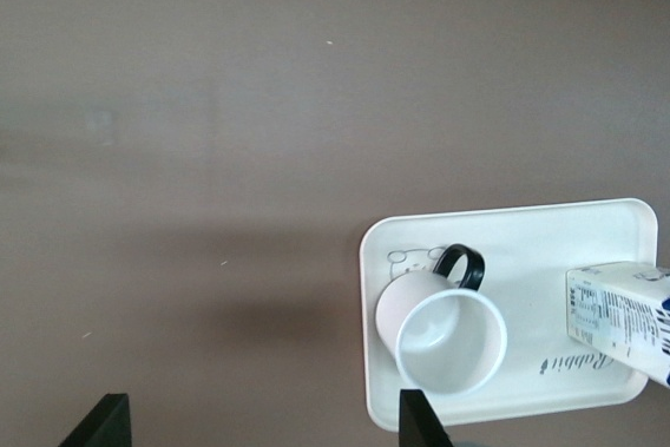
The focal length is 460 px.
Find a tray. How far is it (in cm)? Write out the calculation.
Position in the image: (530, 244)
Edge pixels: (503, 209), (519, 415)
Apparent size = sqrt((519 - 503)^2 + (415 - 209)^2) = 207 px
Real size ≈ 22.0 cm
Depth = focal length * real size / apparent size = 460 * 22.0 / 207 = 48.9 cm
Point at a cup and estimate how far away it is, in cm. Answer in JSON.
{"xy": [442, 330], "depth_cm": 45.7}
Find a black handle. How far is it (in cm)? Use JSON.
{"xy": [474, 268], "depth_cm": 39.1}
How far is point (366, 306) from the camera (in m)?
0.444
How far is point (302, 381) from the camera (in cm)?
45.1
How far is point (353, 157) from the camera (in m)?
0.426
